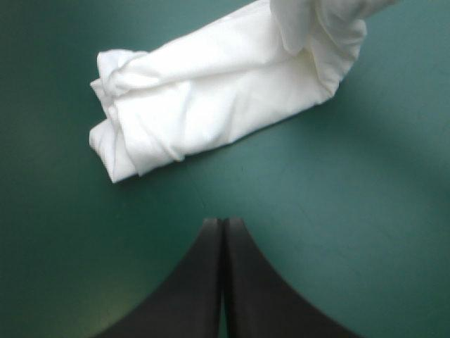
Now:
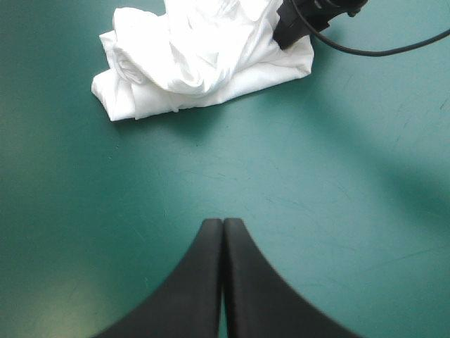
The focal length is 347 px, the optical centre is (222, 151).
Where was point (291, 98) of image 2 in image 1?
[312, 129]
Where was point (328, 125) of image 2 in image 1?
[359, 158]
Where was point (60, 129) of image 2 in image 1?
[62, 193]
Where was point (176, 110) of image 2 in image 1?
[182, 159]
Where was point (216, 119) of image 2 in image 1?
[228, 163]
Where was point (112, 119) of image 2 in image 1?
[113, 181]
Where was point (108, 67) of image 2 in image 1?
[104, 117]
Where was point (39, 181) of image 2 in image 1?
[46, 252]
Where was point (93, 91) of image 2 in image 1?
[91, 146]
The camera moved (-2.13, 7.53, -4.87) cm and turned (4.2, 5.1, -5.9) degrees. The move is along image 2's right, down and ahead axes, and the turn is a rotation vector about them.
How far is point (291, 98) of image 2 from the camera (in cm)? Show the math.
Same point in image 1: (312, 129)
Lens distortion: small
With the camera's turn undone = (312, 129) rotated by (-4.2, -5.1, 5.9) degrees = (280, 162)
Shift in y = 162 - 98 = 64 px
Pixels from centre = 162 - 151 = 11 px
Depth = (focal length * move down - pixels from centre * move ahead) / shift = (347 * 7.53 - 11 * (-4.87)) / 64 = (2612.91 - (-53.57)) / 64 = 2666.48 / 64 = 41.7 cm
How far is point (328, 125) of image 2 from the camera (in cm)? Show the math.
Same point in image 1: (359, 158)
Lens distortion: small
With the camera's turn undone = (359, 158) rotated by (-4.2, -5.1, 5.9) degrees = (322, 195)
Shift in y = 195 - 125 = 70 px
Pixels from centre = 195 - 151 = 44 px
Depth = (focal length * move down - pixels from centre * move ahead) / shift = (347 * 7.53 - 44 * (-4.87)) / 70 = (2612.91 - (-214.28)) / 70 = 2827.19 / 70 = 40.4 cm
